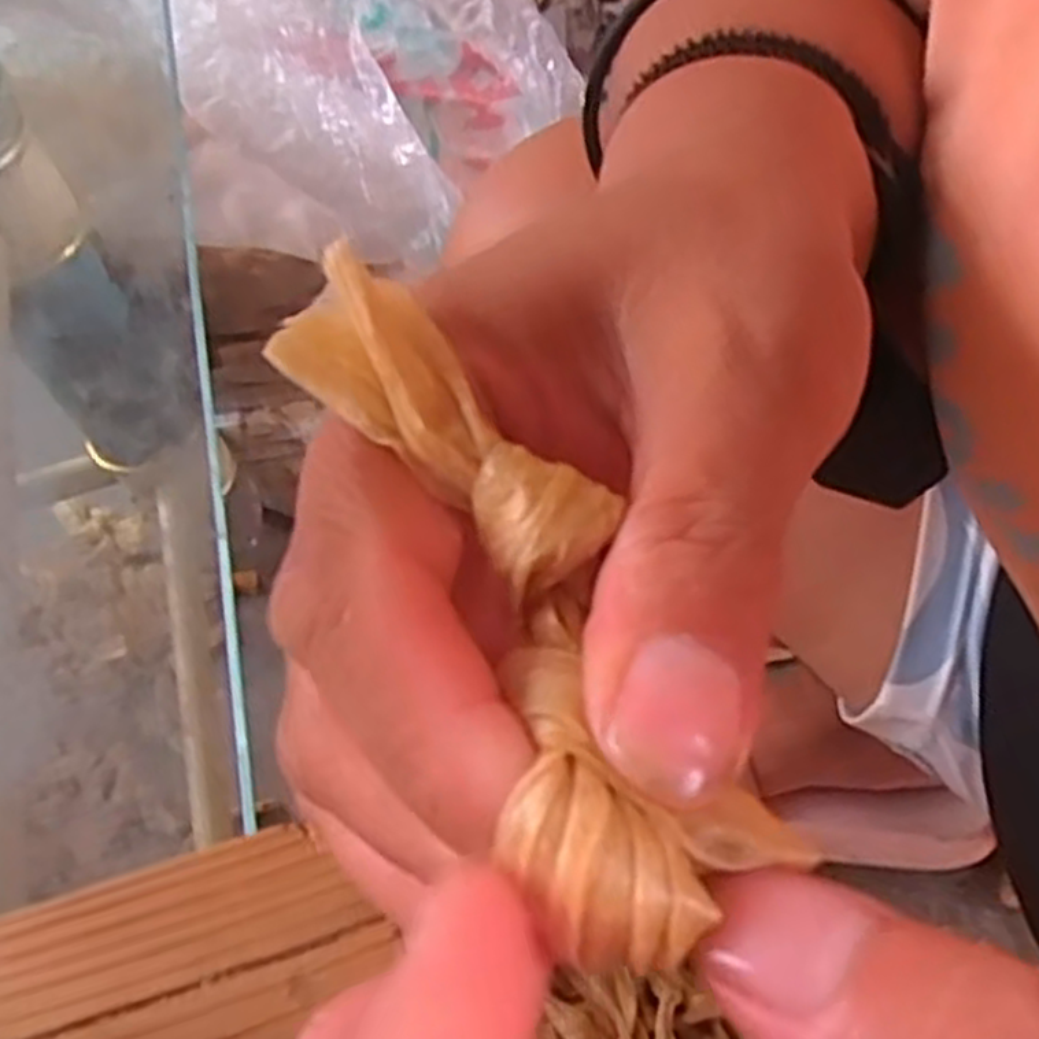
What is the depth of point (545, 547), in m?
0.106
